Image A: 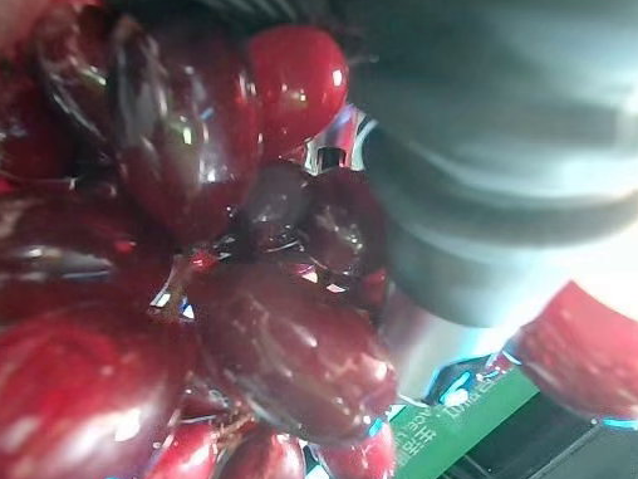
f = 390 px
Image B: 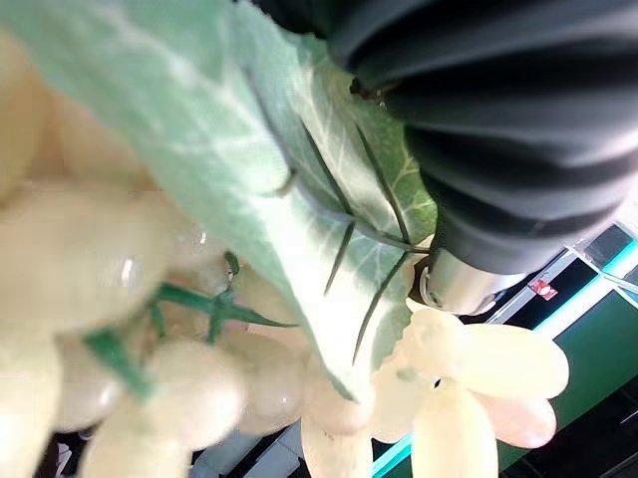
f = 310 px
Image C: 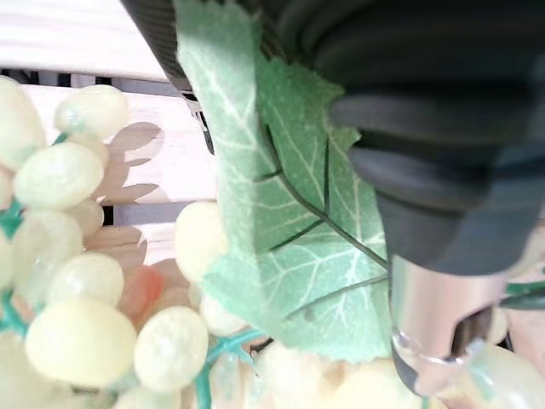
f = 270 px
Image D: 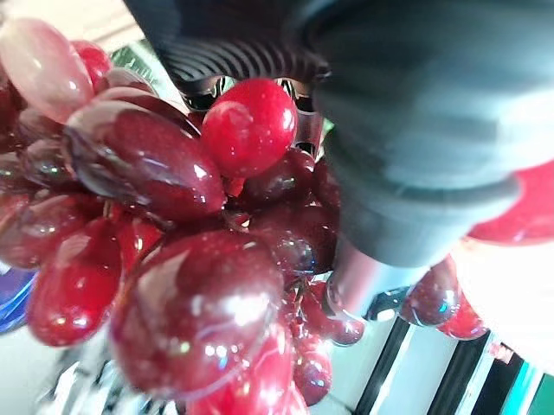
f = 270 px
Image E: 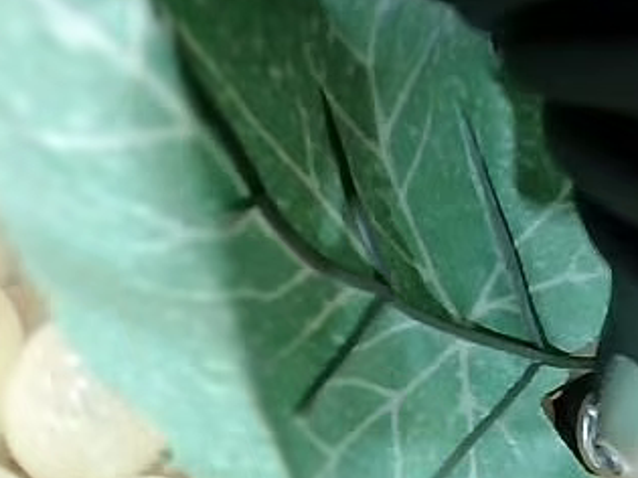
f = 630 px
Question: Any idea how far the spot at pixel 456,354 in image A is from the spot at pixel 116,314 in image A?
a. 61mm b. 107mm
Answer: a.

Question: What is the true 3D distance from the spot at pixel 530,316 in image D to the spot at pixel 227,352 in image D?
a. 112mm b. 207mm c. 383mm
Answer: a.

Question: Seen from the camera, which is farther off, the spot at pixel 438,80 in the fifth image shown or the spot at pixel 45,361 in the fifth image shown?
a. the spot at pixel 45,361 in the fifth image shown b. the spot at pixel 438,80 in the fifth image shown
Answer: a.

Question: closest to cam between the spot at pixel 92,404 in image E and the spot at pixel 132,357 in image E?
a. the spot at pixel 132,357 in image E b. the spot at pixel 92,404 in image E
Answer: a.

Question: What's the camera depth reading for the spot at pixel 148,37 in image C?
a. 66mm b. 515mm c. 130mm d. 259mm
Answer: a.

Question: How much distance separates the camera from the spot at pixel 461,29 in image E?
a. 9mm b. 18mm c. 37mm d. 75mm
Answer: d.

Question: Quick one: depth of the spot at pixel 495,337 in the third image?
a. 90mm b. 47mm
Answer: a.

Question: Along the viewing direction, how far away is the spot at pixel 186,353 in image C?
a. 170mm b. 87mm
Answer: b.

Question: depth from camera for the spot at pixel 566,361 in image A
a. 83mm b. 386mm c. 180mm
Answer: a.

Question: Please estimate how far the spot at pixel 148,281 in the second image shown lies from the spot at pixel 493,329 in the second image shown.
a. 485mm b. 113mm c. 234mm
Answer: b.

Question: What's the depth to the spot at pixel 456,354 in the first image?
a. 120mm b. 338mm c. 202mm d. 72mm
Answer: d.

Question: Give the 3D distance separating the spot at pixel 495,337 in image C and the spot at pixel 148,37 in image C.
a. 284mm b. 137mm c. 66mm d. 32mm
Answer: b.

